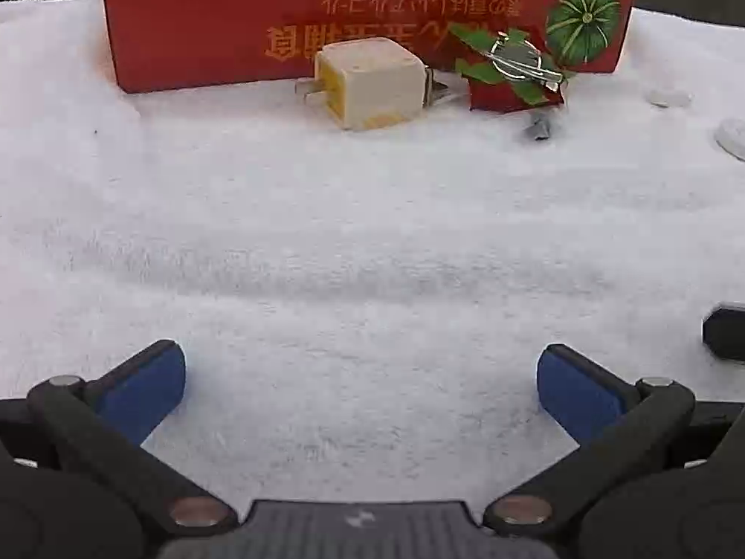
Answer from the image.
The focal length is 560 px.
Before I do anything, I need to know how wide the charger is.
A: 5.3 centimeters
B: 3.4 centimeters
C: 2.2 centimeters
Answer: A: 5.3 centimeters
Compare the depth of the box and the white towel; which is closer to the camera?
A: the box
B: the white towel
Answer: B: the white towel
